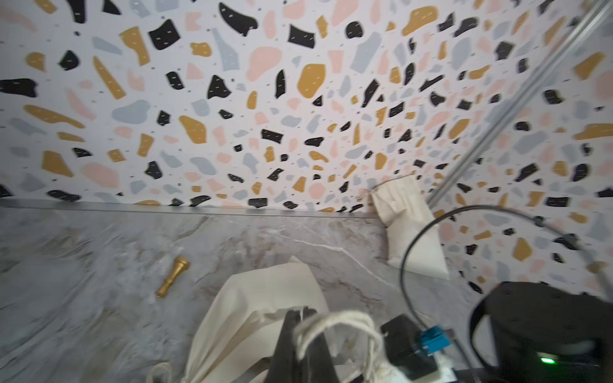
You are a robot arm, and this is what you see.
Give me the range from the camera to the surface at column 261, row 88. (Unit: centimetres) 41.3 cm
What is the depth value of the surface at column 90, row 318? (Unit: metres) 0.317 m
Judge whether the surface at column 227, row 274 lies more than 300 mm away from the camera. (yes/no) yes
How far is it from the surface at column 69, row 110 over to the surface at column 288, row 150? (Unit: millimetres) 384 mm
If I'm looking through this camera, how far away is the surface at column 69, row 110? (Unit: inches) 13.4 in
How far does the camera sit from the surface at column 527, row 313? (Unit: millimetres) 160 mm
